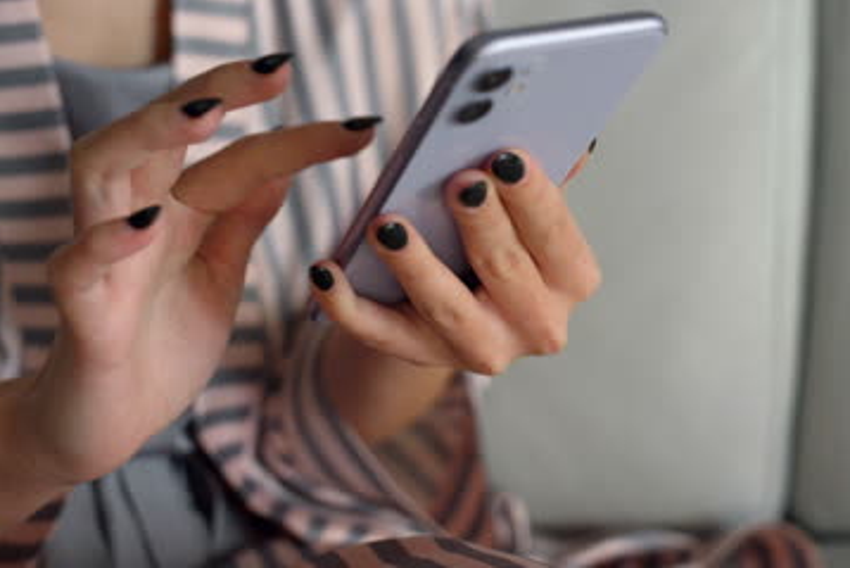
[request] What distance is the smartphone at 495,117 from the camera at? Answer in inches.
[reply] roughly 24.5 inches
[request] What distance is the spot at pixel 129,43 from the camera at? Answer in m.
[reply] roughly 0.799 meters
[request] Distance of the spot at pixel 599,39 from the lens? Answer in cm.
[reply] roughly 61.3 centimeters
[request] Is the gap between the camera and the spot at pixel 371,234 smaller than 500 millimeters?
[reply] no
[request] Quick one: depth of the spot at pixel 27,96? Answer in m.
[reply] roughly 0.760 meters
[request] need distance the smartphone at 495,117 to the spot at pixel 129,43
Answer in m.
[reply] roughly 0.244 meters
